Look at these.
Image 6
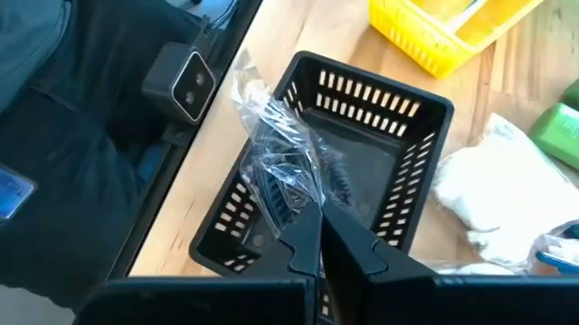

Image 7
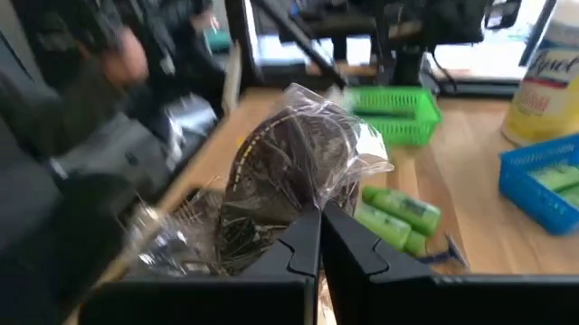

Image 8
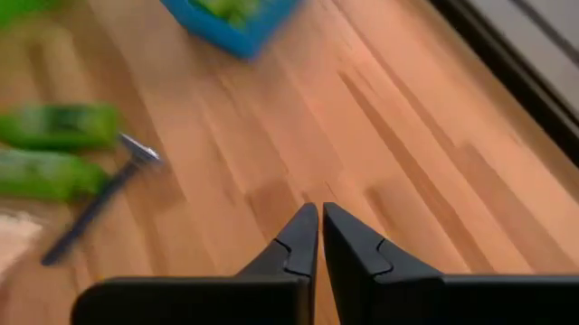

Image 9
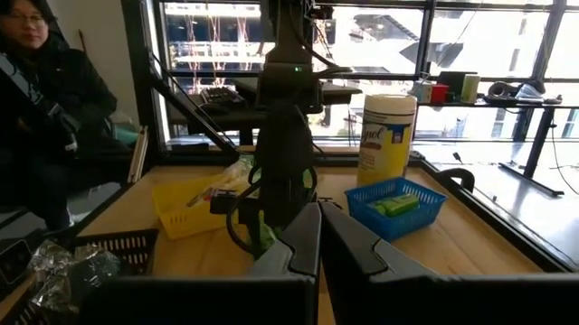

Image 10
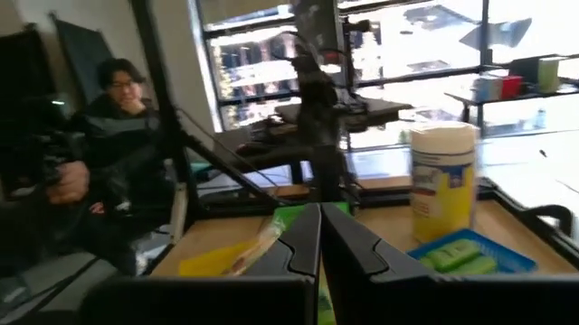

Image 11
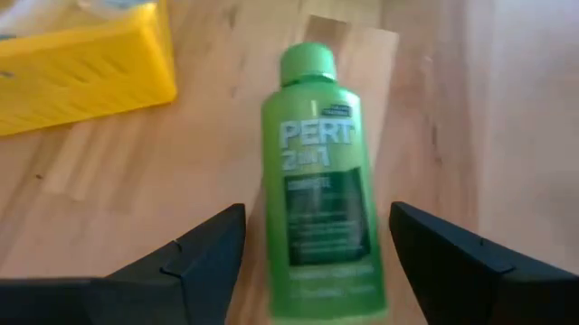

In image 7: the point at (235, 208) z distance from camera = 12.1 cm
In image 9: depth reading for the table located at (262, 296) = 3.4 cm
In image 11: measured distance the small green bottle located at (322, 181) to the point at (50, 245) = 10.5 cm
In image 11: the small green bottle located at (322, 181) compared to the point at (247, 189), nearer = the small green bottle located at (322, 181)
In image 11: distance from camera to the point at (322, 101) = 9.5 cm
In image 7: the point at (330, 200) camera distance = 10.5 cm
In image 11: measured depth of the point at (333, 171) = 8.8 cm
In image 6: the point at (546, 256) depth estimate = 17.5 cm
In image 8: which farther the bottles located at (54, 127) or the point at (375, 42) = the point at (375, 42)
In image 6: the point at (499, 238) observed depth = 18.5 cm
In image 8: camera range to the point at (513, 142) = 25.7 cm
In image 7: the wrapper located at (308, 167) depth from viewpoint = 10.9 cm
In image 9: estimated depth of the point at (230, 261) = 42.1 cm
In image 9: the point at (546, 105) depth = 225.8 cm
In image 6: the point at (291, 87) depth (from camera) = 20.0 cm
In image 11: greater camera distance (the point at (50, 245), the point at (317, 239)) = the point at (50, 245)
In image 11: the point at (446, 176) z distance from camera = 11.6 cm
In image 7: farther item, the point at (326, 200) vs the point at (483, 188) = the point at (483, 188)
